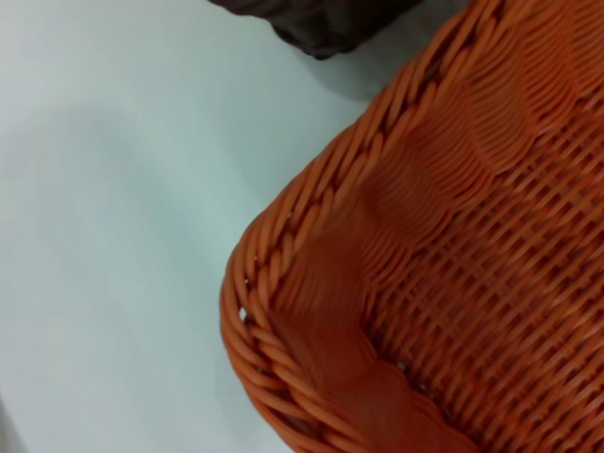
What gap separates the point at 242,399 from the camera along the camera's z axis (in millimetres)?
255

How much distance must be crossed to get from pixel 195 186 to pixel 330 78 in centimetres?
7.7

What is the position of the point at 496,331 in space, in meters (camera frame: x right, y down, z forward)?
(0.070, 0.038, 0.213)

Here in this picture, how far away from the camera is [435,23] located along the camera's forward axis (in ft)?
0.81

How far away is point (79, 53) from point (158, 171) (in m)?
0.07

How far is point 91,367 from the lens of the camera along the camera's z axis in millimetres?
266

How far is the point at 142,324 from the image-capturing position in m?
0.26

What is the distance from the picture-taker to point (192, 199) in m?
0.26

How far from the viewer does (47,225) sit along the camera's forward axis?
26.6 centimetres

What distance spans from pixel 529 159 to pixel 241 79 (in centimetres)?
12.7

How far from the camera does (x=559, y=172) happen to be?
21.7cm

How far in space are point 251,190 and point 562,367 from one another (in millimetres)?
142

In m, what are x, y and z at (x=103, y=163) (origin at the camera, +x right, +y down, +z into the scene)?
(-0.094, -0.029, 0.263)

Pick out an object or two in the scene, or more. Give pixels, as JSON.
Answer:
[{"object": "brown basket", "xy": [321, 23]}]

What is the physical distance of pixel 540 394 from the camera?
20.8cm
